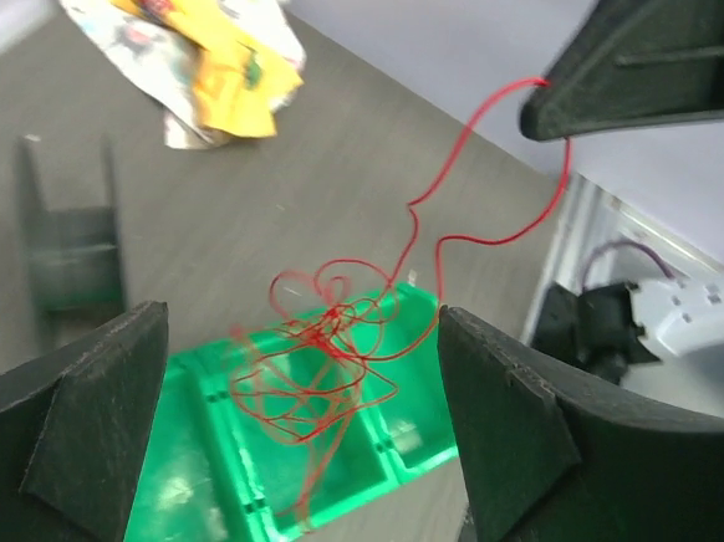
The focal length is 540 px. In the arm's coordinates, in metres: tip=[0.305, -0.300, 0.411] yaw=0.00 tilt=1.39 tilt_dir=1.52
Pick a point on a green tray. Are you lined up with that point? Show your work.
Green tray: at (223, 476)
Going straight down, the gripper lands at: (186, 474)
Gap right in the picture ≈ 0.027 m
Gap up in the picture ≈ -0.006 m
Picture right, in the arm's axes = (cos(yaw), sin(yaw)) = (cos(0.00), sin(0.00)) = (1.000, 0.000)
Picture up, in the arm's axes = (-sin(yaw), cos(yaw)) = (0.000, 1.000)
Move = gap right × picture right + gap up × picture up = 0.027 × (1.000, 0.000) + (-0.006) × (0.000, 1.000) = (0.027, -0.006) m
Target = tip + move = (0.305, -0.300) + (0.027, -0.006) = (0.332, -0.306) m
Length of the move = √(0.027² + (-0.006)²) = 0.028 m
Lined up (within 0.02 m)? 0.028 ≥ 0.02, so no
